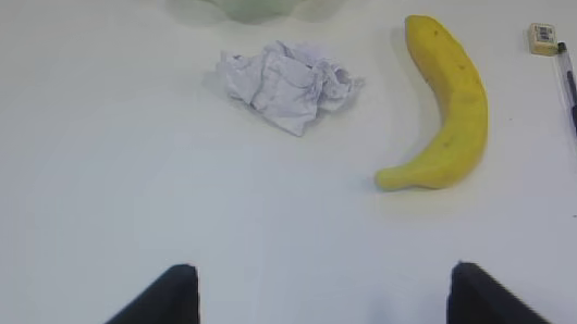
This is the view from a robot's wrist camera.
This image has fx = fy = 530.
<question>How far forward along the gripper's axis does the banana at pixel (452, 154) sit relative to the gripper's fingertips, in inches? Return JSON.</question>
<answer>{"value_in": 10.4}</answer>
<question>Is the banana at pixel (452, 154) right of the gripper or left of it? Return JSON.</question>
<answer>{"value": "right"}</answer>
